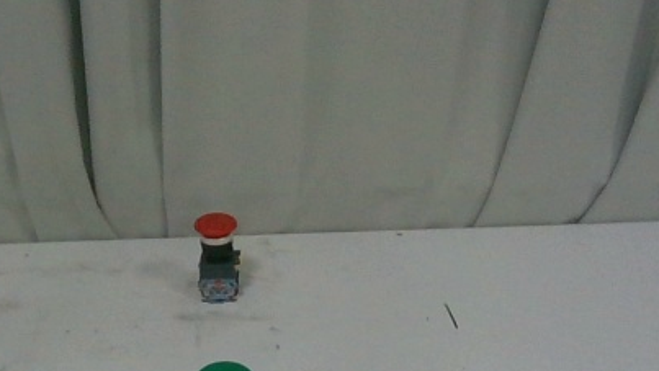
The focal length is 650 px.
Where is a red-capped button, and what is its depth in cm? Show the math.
Position in the image: (213, 224)
Edge pixels: (195, 225), (236, 225)
Size in pixels = 236 − 195 = 41 px
Real size ≈ 3.6 cm
Distance from the camera = focal length × real size ÷ size in pixels = 650 × 3.6 ÷ 41 = 57.1 cm
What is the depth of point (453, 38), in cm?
57.9
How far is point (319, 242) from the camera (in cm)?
68.9
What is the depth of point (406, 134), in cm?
63.2
